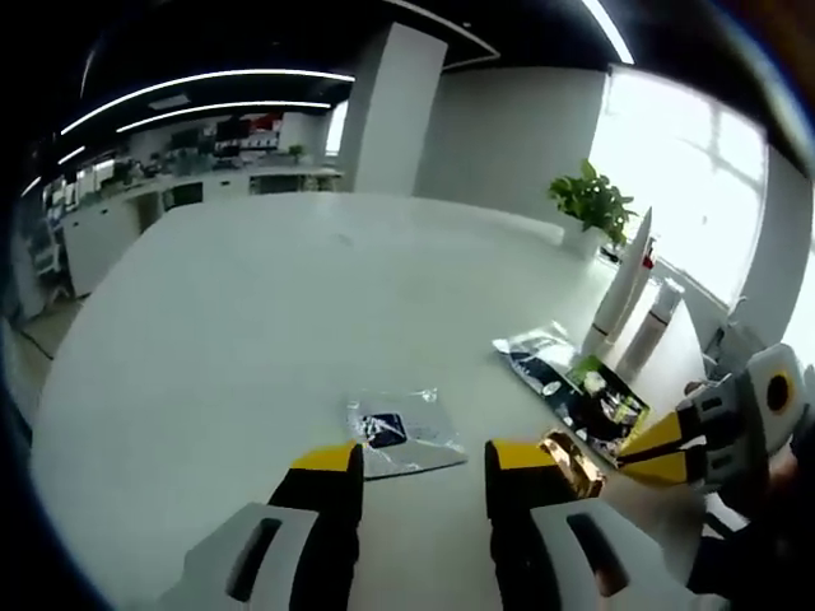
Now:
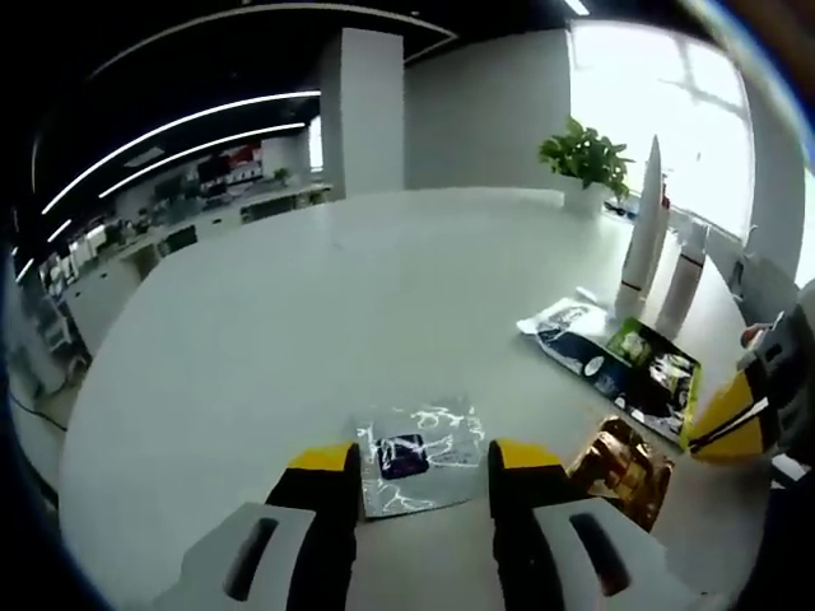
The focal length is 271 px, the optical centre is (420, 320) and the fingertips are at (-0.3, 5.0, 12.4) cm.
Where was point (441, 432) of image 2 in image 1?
[417, 415]
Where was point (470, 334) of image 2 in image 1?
[452, 343]
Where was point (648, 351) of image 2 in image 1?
[602, 386]
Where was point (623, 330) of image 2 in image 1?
[584, 365]
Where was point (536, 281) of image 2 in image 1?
[518, 310]
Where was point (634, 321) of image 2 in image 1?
[596, 360]
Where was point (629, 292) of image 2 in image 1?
[597, 334]
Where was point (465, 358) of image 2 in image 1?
[445, 362]
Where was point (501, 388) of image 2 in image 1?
[471, 391]
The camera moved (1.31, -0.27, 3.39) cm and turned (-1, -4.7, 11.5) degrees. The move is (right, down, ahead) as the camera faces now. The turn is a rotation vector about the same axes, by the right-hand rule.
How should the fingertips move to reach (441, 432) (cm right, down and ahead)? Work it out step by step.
In image 1: (417, 415)
Lens distortion: too large to triangulate
Estimated depth ~ 13.2 cm
Right of the camera ~ 1.1 cm
Down from the camera ~ 5.8 cm
Offset = (right, down, depth) - fingertips = (1.1, 5.8, 13.2) - (-0.3, 5.0, 12.4) = (1.4, 0.8, 0.8) cm
Would the fingertips close on that exact spot? maybe
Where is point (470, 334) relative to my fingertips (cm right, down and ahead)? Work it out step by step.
In image 1: (452, 343)
Lens distortion: small
Corrected for the turn = (452, 343) rotated by (1, 4.7, -11.5) degrees = (478, 329)
Parallax in x = 478 - 470 = 8 px, too small to triangulate
Estimated depth ~ 20.4 cm
Right of the camera = (x - centre x) * depth / focal length = (470 - 420) * 20.4 / 271 = 3.8 cm
Down from the camera = (y - centre y) * depth / focal length = (334 - 320) * 20.4 / 271 = 1.1 cm
Offset = (right, down, depth) - fingertips = (3.8, 1.1, 20.4) - (-0.3, 5.0, 12.4) = (4.1, -3.9, 8.0) cm
Would the fingertips close on that exact spot? no
